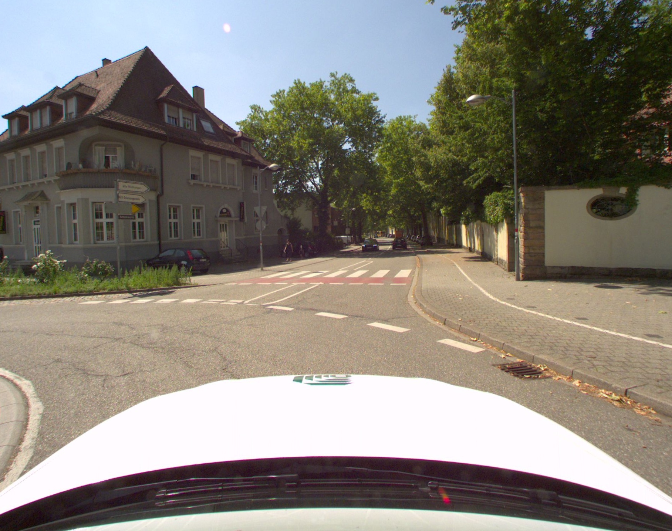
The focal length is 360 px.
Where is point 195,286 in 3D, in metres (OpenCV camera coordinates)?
(-5.30, 0.75, 13.26)

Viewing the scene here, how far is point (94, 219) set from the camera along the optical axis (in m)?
18.5

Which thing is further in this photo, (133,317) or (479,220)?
(479,220)

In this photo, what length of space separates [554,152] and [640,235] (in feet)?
11.8

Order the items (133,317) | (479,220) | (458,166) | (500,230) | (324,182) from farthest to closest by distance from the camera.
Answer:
1. (324,182)
2. (479,220)
3. (458,166)
4. (500,230)
5. (133,317)

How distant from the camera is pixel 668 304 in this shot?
7202mm

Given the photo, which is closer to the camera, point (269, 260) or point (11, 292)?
point (11, 292)

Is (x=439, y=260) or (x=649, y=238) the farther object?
(x=439, y=260)

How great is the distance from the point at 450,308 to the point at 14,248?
2876cm

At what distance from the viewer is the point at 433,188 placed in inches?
821

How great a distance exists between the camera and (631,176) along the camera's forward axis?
10304mm

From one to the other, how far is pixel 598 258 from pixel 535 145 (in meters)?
3.97

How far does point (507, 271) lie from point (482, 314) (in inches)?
326

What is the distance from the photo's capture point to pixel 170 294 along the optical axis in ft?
39.5

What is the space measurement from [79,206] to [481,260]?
2119 centimetres

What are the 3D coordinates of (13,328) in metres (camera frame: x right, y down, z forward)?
(-6.74, 1.29, 7.25)

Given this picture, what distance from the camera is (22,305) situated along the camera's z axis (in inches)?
398

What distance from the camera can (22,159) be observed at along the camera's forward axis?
2176 centimetres

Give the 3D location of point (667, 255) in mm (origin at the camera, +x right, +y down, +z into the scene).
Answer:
(8880, -293, 10170)

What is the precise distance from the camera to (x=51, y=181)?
20.0m

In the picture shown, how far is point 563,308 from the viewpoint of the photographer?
6972 mm

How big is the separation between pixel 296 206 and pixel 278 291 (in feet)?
103

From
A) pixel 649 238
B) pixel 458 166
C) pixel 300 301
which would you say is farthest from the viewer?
pixel 458 166
